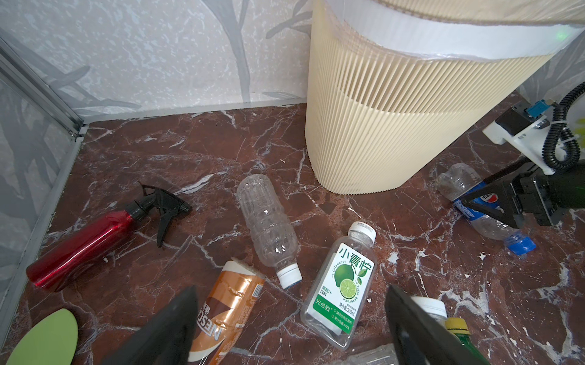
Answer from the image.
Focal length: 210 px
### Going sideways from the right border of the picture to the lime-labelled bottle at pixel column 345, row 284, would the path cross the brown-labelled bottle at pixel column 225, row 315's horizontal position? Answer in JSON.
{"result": "no"}

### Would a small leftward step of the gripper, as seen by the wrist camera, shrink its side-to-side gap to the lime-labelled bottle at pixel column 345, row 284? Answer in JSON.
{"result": "no"}

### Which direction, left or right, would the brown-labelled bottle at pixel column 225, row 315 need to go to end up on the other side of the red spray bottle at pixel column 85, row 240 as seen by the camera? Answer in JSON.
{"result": "left"}

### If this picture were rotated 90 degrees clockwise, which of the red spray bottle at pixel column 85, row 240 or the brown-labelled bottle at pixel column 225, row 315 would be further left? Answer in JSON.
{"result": "the brown-labelled bottle"}

